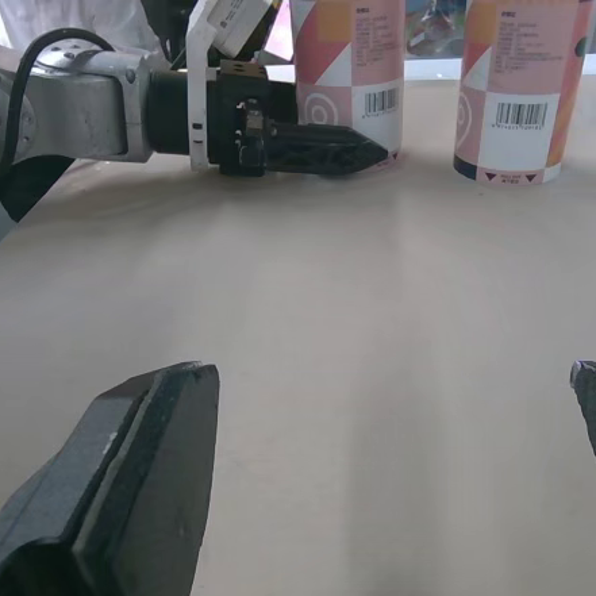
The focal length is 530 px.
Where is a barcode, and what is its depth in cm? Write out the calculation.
Pixel: (511, 114)
Edges: (496, 115), (545, 115)
Apparent size = 545 - 496 = 49 px
Actual size ≈ 2.6 cm
Depth = focal length × actual size / apparent size = 530 × 2.6 / 49 = 28.1 cm
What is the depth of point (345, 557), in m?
0.133
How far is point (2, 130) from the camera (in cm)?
29.0
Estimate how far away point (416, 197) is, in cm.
30.2
